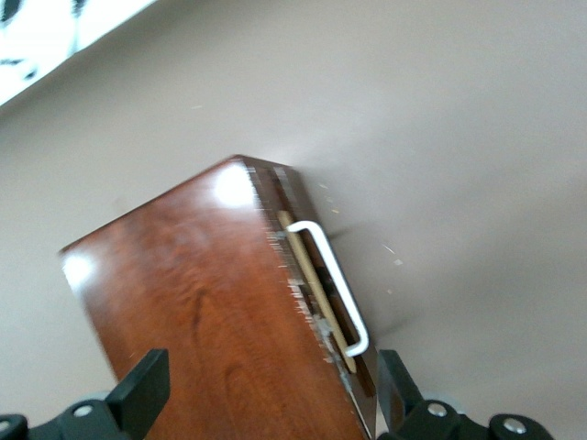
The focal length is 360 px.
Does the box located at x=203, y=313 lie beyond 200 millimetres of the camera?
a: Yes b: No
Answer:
a
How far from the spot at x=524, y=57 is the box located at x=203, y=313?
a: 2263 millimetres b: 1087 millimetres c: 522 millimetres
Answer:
c
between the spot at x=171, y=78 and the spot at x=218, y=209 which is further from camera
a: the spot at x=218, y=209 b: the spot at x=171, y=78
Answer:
b
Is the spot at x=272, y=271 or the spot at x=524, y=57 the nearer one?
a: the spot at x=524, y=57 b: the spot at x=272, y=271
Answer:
b
